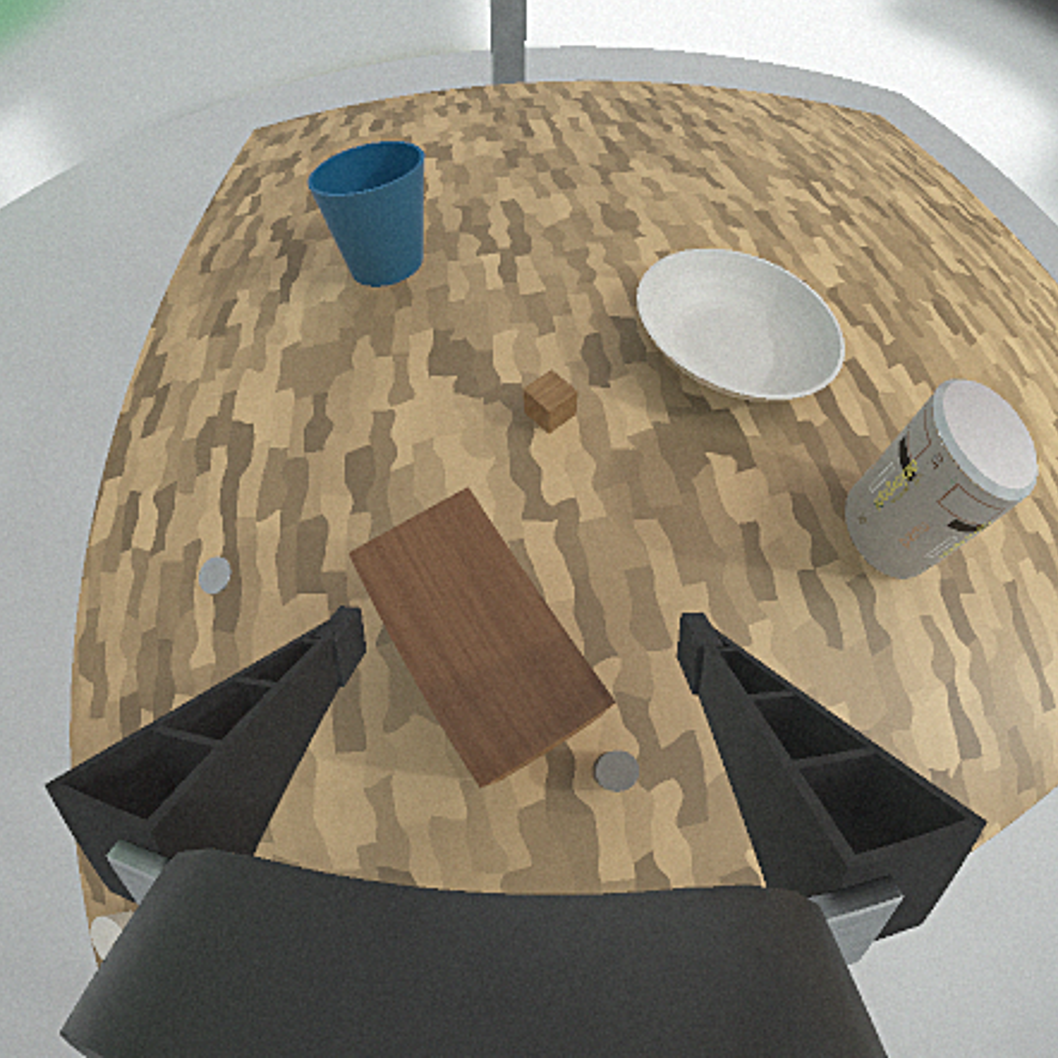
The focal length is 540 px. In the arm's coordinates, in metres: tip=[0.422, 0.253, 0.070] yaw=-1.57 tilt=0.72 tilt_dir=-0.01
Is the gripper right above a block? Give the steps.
Block: pixel (479, 637)
Spot straight below the gripper: (520, 645)
Gap right in the picture ≈ -0.014 m
Gap up in the picture ≈ 0.002 m
Picture right, in the arm's axes = (cos(yaw), sin(yaw)) = (cos(-1.57), sin(-1.57)) = (0.001, -1.000)
Picture up, in the arm's axes = (-sin(yaw), cos(yaw)) = (1.000, 0.001)
Move = gap right × picture right + gap up × picture up = -0.014 × (0.001, -1.000) + 0.002 × (1.000, 0.001) = (0.002, 0.014) m
Target = tip + move = (0.422, 0.253) + (0.002, 0.014) = (0.424, 0.267) m
Length of the move = √(0.002² + 0.014²) = 0.014 m
Lined up (within 0.02 m)? 0.014 < 0.02, so yes
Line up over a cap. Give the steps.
Cap: pixel (616, 771)
Spot straight below the gripper: (520, 645)
Gap right in the picture ≈ 0.041 m
Gap up in the picture ≈ -0.046 m
Picture right, in the arm's axes = (cos(yaw), sin(yaw)) = (cos(-1.57), sin(-1.57)) = (0.001, -1.000)
Picture up, in the arm's axes = (-sin(yaw), cos(yaw)) = (1.000, 0.001)
Move = gap right × picture right + gap up × picture up = 0.041 × (0.001, -1.000) + (-0.046) × (1.000, 0.001) = (-0.046, -0.041) m
Target = tip + move = (0.422, 0.253) + (-0.046, -0.041) = (0.376, 0.212) m
Length of the move = √((-0.046)² + (-0.041)²) = 0.062 m
Lined up to begin with (within 0.02 m)? 0.062 ≥ 0.02, so no
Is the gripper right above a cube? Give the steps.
Cube: pixel (549, 400)
Spot straight below the gripper: (520, 645)
Gap right in the picture ≈ 0.010 m
Gap up in the picture ≈ 0.156 m
Picture right, in the arm's axes = (cos(yaw), sin(yaw)) = (cos(-1.57), sin(-1.57)) = (0.001, -1.000)
Picture up, in the arm's axes = (-sin(yaw), cos(yaw)) = (1.000, 0.001)
Move = gap right × picture right + gap up × picture up = 0.010 × (0.001, -1.000) + 0.156 × (1.000, 0.001) = (0.156, -0.010) m
Target = tip + move = (0.422, 0.253) + (0.156, -0.010) = (0.578, 0.243) m
Length of the move = √(0.156² + (-0.010)²) = 0.156 m
Lined up (within 0.02 m)? 0.156 ≥ 0.02, so no
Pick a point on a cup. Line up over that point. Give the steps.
Cup: pixel (374, 216)
Spot straight below the gripper: (520, 645)
Gap right in the picture ≈ -0.116 m
Gap up in the picture ≈ 0.285 m
Picture right, in the arm's axes = (cos(yaw), sin(yaw)) = (cos(-1.57), sin(-1.57)) = (0.001, -1.000)
Picture up, in the arm's axes = (-sin(yaw), cos(yaw)) = (1.000, 0.001)
Move = gap right × picture right + gap up × picture up = -0.116 × (0.001, -1.000) + 0.285 × (1.000, 0.001) = (0.285, 0.116) m
Target = tip + move = (0.422, 0.253) + (0.285, 0.116) = (0.707, 0.369) m
Length of the move = √(0.285² + 0.116²) = 0.308 m
Lined up to begin with (within 0.02 m)? 0.308 ≥ 0.02, so no
